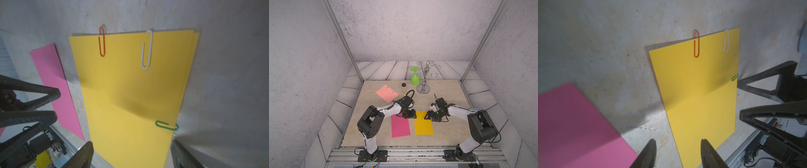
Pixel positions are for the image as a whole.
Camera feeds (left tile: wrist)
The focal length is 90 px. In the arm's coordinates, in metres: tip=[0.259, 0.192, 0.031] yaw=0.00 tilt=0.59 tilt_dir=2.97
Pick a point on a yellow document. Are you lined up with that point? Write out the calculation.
Yellow document: pixel (131, 95)
Spot straight below the gripper: (142, 130)
Gap right in the image ≈ -0.015 m
Gap up in the image ≈ 0.040 m
Image right, in the arm's axes = (cos(yaw), sin(yaw)) = (cos(0.00), sin(0.00)) = (1.000, 0.000)
Image up, in the arm's axes = (-sin(yaw), cos(yaw)) = (0.000, 1.000)
Move = gap right × image right + gap up × image up = -0.015 × (1.000, 0.000) + 0.040 × (0.000, 1.000) = (-0.015, 0.040) m
Goal = tip + move = (0.259, 0.192) + (-0.015, 0.040) = (0.244, 0.232) m
Distance to move = √((-0.015)² + 0.040²) = 0.043 m
Lined up (within 0.02 m)? 0.043 ≥ 0.02, so no
